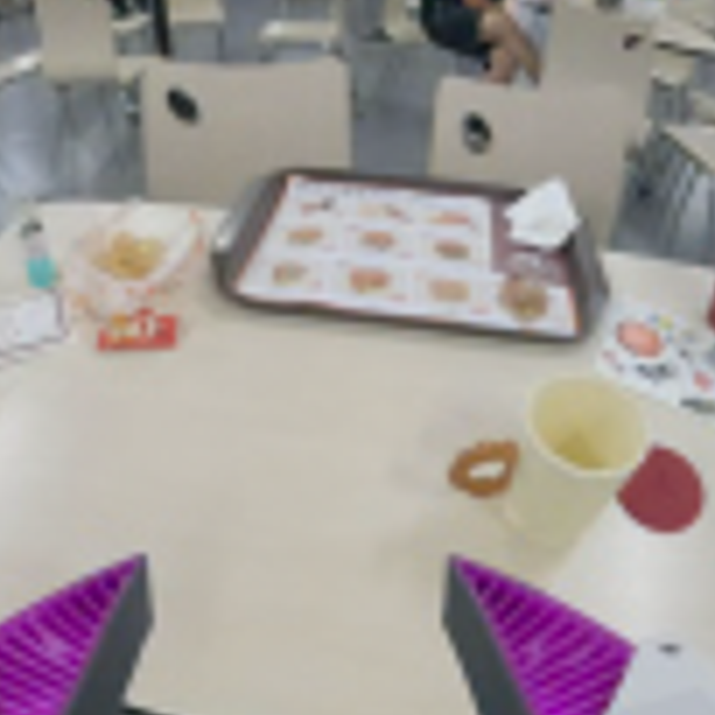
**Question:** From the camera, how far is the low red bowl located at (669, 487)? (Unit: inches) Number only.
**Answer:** 18.7

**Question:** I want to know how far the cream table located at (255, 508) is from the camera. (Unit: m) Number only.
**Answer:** 0.454

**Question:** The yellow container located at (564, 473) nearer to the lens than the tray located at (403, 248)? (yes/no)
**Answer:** Yes

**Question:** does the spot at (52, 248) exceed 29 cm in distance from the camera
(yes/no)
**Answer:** Yes

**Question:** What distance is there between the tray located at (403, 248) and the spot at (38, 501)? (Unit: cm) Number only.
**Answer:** 47.1

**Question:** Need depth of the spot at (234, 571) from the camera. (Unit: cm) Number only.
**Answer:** 41.4

